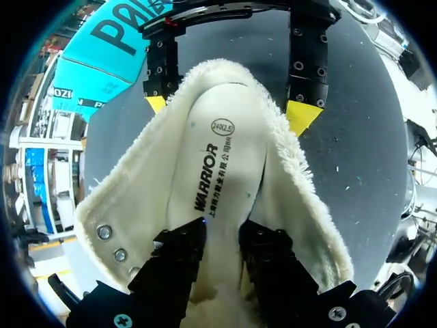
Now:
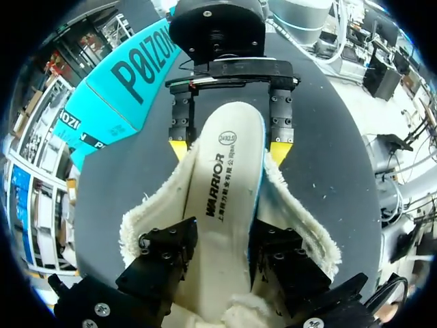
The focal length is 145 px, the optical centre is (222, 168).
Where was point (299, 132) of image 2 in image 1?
[331, 89]
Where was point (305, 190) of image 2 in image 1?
[327, 173]
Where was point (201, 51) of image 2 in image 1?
out of view
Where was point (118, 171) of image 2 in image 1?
[115, 130]
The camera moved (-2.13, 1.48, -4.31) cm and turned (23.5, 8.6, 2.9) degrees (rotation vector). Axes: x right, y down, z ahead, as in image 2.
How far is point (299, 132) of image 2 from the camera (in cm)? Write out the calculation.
In image 1: (331, 89)
Lens distortion: too large to triangulate
Estimated depth: about 16.3 cm
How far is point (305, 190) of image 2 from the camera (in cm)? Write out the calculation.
In image 1: (327, 173)
Lens distortion: too large to triangulate
Estimated depth: about 13.8 cm
